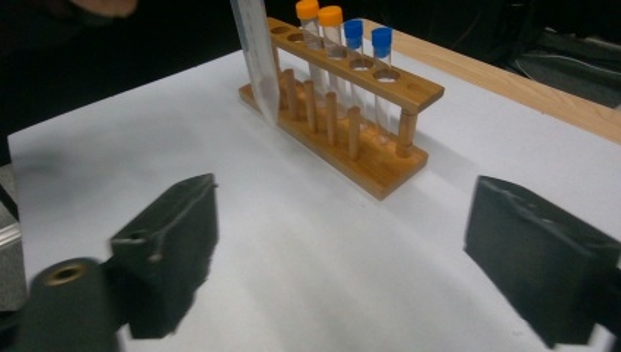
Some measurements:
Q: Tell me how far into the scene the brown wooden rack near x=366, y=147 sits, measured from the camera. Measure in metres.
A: 0.314 metres
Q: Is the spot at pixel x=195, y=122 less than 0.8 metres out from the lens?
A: yes
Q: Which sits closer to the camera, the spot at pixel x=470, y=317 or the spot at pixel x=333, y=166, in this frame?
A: the spot at pixel x=470, y=317
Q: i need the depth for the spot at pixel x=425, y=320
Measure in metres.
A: 0.212 metres
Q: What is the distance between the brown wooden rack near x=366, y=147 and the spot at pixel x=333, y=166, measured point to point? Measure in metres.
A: 0.038 metres
